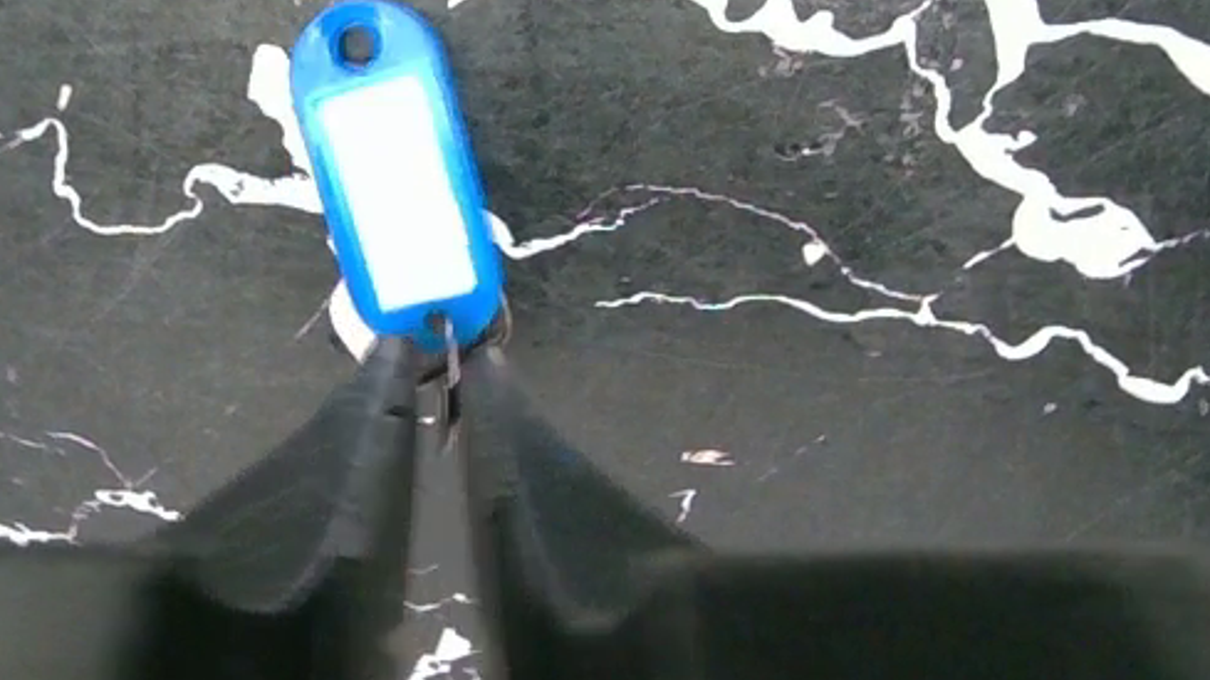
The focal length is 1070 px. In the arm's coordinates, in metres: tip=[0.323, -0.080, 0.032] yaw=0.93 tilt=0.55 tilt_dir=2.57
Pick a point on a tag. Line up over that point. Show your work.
Tag: pixel (397, 176)
Going straight down, the gripper lands at: (436, 359)
Offset right in the image ≈ -0.005 m
Offset up in the image ≈ 0.027 m
Image right, in the arm's axes = (cos(yaw), sin(yaw)) = (cos(0.93), sin(0.93)) = (0.598, 0.802)
Image up, in the arm's axes = (-sin(yaw), cos(yaw)) = (-0.802, 0.598)
Move = offset right × image right + offset up × image up = -0.005 × (0.598, 0.802) + 0.027 × (-0.802, 0.598) = (-0.025, 0.012) m
New position = tip + move = (0.323, -0.080) + (-0.025, 0.012) = (0.298, -0.068) m
Length of the move = √((-0.025)² + 0.012²) = 0.028 m
Lined up before moving (within 0.02 m)? 0.028 ≥ 0.02, so no
